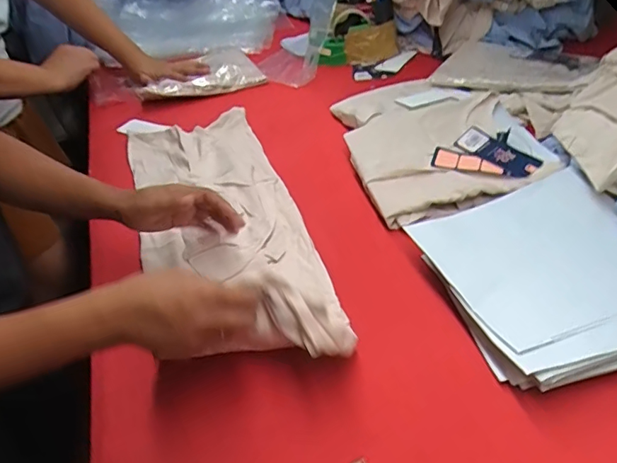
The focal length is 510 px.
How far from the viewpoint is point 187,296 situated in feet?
1.331

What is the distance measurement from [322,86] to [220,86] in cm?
21.3

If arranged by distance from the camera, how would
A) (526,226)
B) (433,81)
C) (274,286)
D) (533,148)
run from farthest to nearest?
(433,81) → (533,148) → (526,226) → (274,286)

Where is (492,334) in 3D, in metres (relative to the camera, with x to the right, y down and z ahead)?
(0.170, 0.096, 0.475)

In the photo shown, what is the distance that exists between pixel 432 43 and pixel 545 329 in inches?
31.51

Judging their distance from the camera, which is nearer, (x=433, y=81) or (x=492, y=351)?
(x=492, y=351)

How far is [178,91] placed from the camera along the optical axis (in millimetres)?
1033

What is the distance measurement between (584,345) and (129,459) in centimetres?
42.1

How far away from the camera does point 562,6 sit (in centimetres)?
105.5

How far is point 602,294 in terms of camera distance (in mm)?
517

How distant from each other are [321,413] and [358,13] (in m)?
0.906

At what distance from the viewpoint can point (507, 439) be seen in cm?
43.1

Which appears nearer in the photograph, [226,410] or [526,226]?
[226,410]

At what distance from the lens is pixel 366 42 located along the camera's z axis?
110.0 centimetres

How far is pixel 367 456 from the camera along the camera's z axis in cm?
43.5

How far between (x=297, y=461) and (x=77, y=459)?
31.5 cm

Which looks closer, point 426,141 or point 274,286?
point 274,286

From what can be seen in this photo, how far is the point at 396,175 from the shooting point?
0.719 meters

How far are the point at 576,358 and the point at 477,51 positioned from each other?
765 mm

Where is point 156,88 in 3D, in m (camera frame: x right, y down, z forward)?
(-0.303, -0.284, 1.016)

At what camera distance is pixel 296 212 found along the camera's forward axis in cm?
72.2

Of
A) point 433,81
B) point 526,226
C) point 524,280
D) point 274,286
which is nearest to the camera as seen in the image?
point 274,286

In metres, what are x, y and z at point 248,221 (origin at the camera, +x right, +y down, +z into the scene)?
(-0.079, -0.013, 0.673)
